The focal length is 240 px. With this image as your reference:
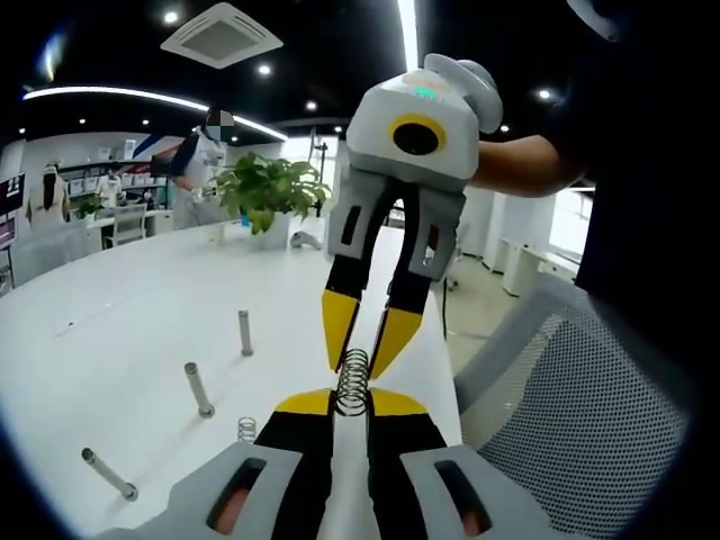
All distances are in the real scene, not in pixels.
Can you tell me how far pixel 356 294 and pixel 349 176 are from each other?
0.246 ft

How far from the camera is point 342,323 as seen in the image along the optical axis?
13.4cm

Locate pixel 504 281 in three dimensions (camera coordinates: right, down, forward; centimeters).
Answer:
(251.8, 4.6, 345.3)

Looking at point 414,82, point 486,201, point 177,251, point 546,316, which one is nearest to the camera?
point 414,82

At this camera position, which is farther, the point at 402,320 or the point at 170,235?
the point at 170,235

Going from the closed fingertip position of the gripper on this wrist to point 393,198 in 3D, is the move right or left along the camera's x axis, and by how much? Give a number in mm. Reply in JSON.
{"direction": "right", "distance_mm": 22}

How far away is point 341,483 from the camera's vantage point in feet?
0.41

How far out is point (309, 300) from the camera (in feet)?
1.39

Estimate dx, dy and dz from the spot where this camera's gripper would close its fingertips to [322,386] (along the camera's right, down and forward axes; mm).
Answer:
(-38, 53, 114)

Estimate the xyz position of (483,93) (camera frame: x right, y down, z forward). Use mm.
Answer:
(68, -98, 84)

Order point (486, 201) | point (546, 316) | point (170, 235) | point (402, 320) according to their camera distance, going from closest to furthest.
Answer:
point (402, 320) < point (546, 316) < point (170, 235) < point (486, 201)

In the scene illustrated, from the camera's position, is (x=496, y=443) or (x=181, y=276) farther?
(x=181, y=276)

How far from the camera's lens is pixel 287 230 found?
0.79 metres

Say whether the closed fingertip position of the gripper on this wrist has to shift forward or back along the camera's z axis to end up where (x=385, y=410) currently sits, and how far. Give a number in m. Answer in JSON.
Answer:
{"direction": "back", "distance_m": 0.031}

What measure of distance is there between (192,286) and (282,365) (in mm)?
308

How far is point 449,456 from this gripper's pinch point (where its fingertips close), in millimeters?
70

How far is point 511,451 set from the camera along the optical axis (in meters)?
0.14

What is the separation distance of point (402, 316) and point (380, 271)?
518 mm

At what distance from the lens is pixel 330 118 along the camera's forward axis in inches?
163.01

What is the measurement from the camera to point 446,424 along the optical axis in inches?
7.35

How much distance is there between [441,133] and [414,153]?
20 millimetres

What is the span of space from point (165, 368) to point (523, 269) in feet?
13.20

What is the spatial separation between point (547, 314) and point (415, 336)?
19.6 centimetres

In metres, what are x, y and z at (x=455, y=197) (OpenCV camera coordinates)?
(0.065, -0.053, 0.140)

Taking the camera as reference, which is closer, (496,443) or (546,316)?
(496,443)

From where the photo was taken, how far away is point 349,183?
0.14m

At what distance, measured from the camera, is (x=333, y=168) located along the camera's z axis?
483.3 centimetres
